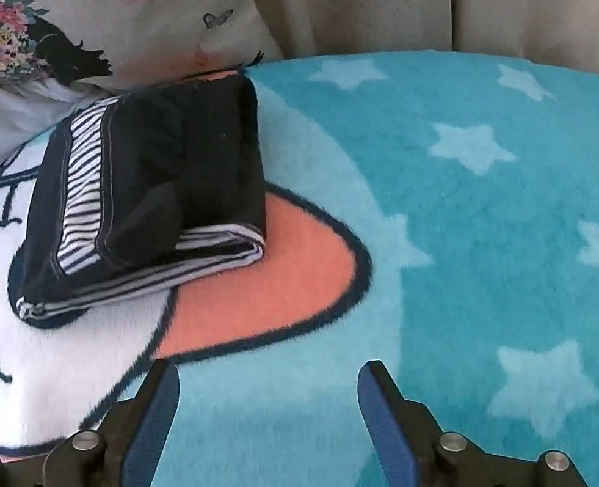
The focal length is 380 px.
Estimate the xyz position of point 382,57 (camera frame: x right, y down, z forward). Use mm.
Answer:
(76, -164, 298)

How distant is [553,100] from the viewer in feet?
0.829

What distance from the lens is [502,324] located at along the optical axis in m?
0.170

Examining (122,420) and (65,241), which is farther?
(65,241)

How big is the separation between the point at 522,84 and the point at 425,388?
269mm

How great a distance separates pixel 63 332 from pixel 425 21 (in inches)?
15.39

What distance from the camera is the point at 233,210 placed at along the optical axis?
7.94 inches

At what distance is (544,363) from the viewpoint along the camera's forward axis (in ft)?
0.506

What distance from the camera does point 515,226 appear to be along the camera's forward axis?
0.198 meters

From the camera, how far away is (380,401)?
9.5 cm

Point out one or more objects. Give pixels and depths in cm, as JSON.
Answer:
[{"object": "blanket", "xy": [516, 245], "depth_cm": 19.2}]

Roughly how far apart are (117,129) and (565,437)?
0.296 m

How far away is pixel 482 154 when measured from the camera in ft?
0.752

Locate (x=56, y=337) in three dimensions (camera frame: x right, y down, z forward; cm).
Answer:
(-15.6, 5.9, 20.1)

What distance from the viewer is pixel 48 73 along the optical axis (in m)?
0.260

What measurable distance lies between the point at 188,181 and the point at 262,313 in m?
0.081

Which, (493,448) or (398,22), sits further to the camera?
(398,22)

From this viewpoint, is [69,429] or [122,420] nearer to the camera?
[122,420]
